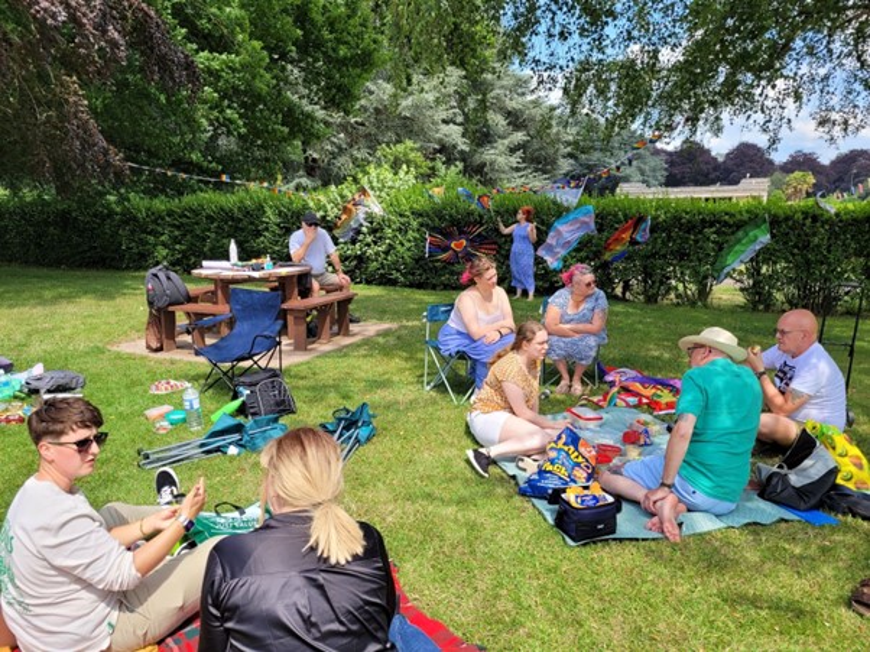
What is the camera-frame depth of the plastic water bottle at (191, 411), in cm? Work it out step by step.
Edges: (189, 385), (196, 431)
True span across the line of sight ≈ 38.5 cm
Span in the image = √((196 − 189)² + (431 − 385)²) = 47 px
Focal length ≈ 610 px
Depth = focal length × true span ÷ span in the image = 610 × 38.5 ÷ 47 = 499.7 cm
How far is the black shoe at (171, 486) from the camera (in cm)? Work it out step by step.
Edges: (168, 466), (168, 505)
True span across the line of sight ≈ 23.5 cm
Span in the image = 505 − 466 = 39 px
Depth = focal length × true span ÷ span in the image = 610 × 23.5 ÷ 39 = 367.6 cm
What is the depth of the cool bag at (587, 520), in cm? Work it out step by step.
Edges: (554, 519), (617, 519)
True span across the line of sight ≈ 34.9 cm
Span in the image = 617 − 554 = 63 px
Depth = focal length × true span ÷ span in the image = 610 × 34.9 ÷ 63 = 337.9 cm
